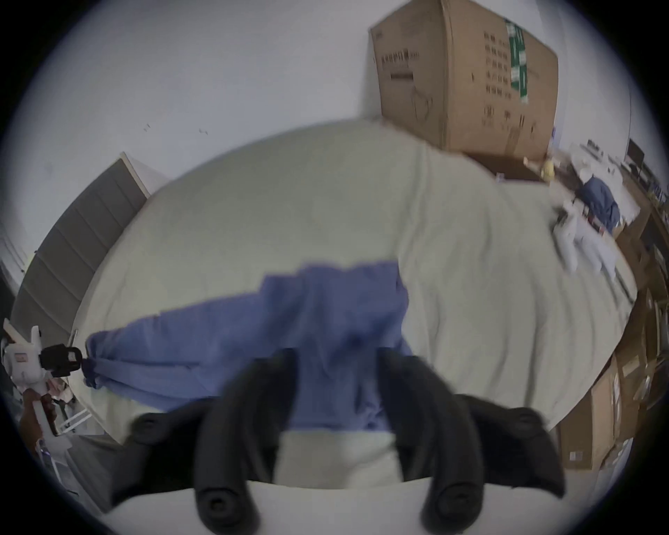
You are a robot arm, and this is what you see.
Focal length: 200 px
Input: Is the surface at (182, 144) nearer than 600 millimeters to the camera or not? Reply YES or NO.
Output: NO.
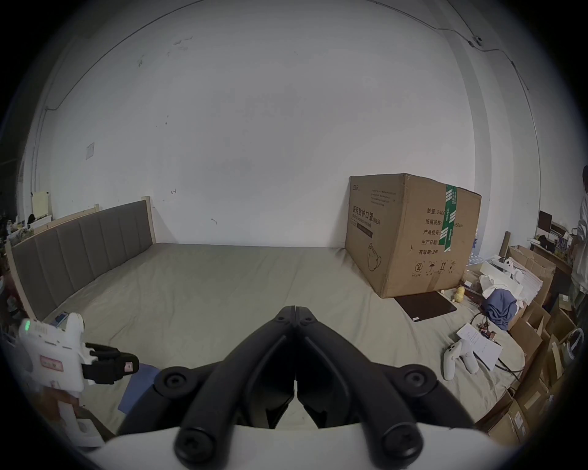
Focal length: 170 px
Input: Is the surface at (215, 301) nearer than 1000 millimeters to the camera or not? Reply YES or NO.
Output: YES.
